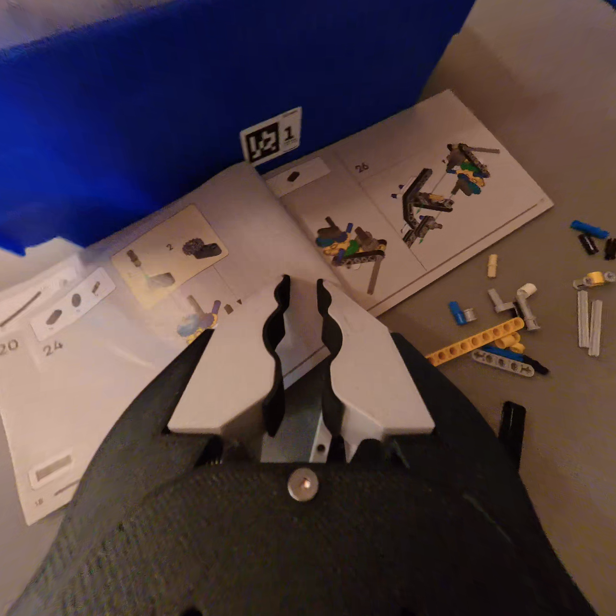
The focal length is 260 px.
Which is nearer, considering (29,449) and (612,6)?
(29,449)

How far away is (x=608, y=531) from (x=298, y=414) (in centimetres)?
18.4

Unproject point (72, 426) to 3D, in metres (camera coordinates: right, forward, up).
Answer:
(-0.125, 0.137, -0.062)

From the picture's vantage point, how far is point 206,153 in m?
0.144

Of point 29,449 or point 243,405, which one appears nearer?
point 243,405

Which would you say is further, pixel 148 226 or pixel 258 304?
pixel 148 226

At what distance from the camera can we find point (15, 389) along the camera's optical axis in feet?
0.465

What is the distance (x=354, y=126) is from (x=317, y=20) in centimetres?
8.7

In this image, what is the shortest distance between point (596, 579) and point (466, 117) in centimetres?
30.9

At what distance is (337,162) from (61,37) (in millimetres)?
152

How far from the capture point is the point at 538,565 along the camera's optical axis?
1.72 inches

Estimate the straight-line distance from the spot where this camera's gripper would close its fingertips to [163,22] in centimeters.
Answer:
11.5

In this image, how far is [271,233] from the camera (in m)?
0.154

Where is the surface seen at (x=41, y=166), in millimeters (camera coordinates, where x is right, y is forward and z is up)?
(-108, 105, 57)

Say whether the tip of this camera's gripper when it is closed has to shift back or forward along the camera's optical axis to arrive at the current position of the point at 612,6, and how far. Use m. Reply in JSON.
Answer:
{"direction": "forward", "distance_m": 0.107}

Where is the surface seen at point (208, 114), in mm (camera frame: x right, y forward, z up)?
(-48, 124, 93)

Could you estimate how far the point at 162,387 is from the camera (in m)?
0.074

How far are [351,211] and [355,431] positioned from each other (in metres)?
0.152

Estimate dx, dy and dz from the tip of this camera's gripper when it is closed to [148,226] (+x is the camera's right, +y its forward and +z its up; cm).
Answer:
(-9.7, 0.3, 3.5)

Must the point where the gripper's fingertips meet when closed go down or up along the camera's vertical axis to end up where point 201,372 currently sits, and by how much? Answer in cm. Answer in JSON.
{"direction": "down", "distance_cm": 3.4}

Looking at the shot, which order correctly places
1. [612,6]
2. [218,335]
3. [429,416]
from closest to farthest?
[429,416], [218,335], [612,6]

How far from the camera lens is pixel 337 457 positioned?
14.3cm

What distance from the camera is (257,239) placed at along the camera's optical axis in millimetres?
152

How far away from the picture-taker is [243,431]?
66mm

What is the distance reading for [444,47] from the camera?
16.9 cm

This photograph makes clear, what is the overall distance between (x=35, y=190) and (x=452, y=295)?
9.00 inches

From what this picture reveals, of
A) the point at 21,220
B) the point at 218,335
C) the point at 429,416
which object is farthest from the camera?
the point at 21,220
